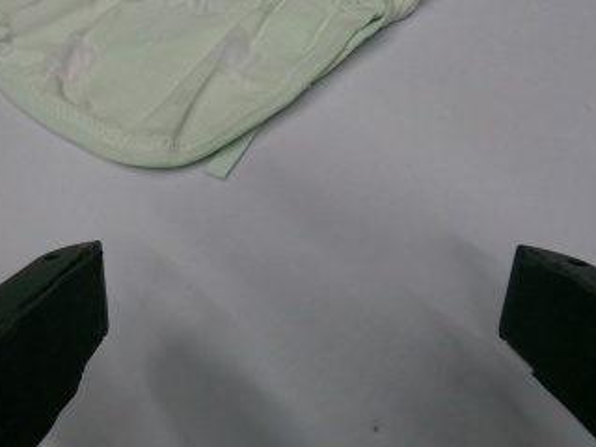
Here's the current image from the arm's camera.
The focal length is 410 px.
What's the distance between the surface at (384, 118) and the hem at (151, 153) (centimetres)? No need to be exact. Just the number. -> 8
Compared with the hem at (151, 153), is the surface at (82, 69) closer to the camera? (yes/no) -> no
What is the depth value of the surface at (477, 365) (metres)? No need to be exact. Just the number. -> 0.11
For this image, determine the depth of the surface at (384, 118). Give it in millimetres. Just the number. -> 147
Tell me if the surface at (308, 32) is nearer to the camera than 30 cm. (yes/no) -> yes
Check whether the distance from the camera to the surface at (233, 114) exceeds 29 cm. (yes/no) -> no
